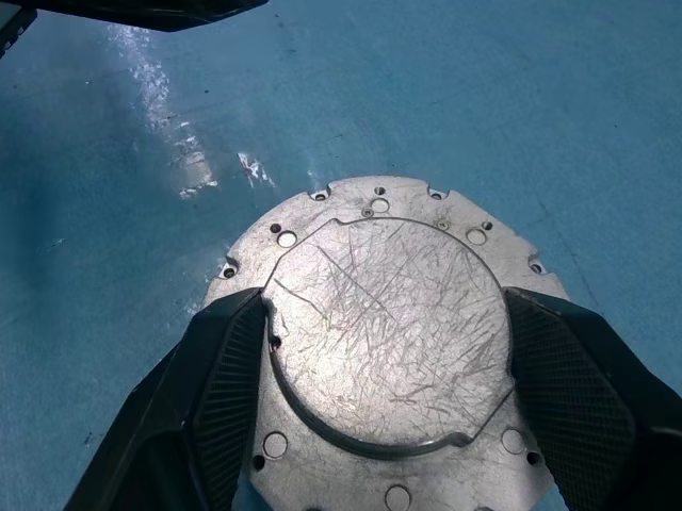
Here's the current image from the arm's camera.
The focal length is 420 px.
Operator: i need the depth for the spot at column 25, row 253
Give it in cm.
Robot: 14.4
Operator: Which is closer to the camera if you compare the motor housing at column 384, row 320 and the spot at column 419, row 167?
Robot: motor housing at column 384, row 320
Operator: how far away is the motor housing at column 384, row 320 from the spot at column 455, row 413
Give it in cm.
Robot: 2.4
